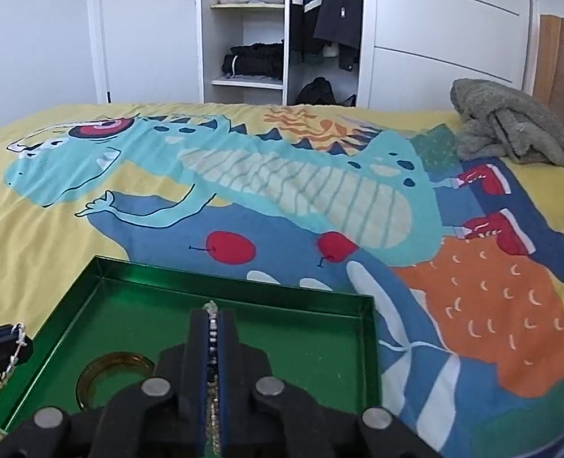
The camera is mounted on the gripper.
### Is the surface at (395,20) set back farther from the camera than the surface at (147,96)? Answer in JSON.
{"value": false}

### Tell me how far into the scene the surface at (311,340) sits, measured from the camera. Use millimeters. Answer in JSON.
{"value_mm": 323}

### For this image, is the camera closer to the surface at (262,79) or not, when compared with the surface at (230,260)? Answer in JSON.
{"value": false}

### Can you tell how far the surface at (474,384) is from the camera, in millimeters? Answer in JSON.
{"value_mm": 263}

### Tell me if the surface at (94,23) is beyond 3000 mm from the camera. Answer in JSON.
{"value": false}

